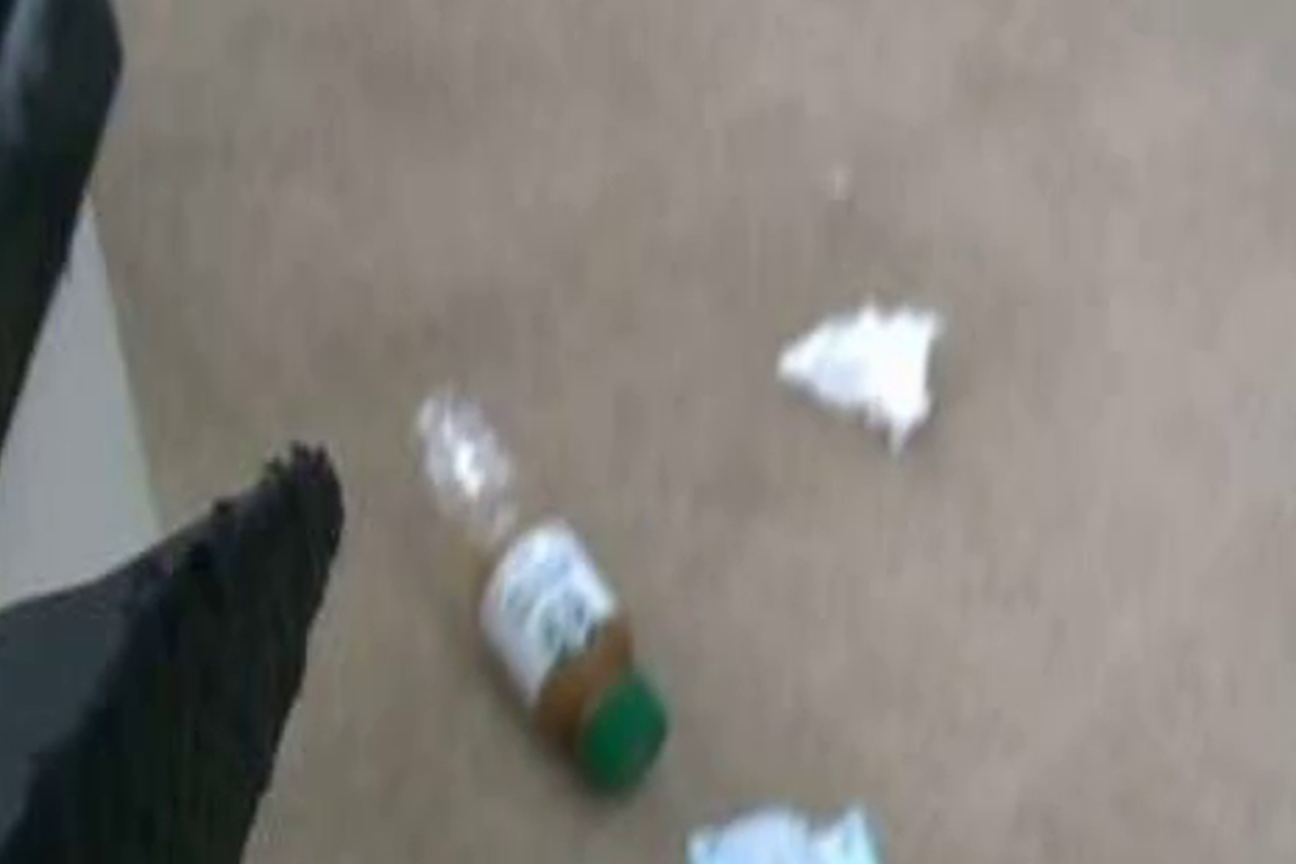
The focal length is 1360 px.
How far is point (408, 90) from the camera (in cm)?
84.8
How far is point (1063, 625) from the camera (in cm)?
74.3
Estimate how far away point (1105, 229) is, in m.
0.991
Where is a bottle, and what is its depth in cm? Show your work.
Pixel: (547, 608)
Opposite edges: (425, 403), (643, 776)
Span in the image = sqrt((643 - 425)**2 + (776 - 403)**2) = 432 px
Physical span ~ 20.3 cm
Depth = focal length * physical span / span in the image = 1360 * 20.3 / 432 = 63.9 cm
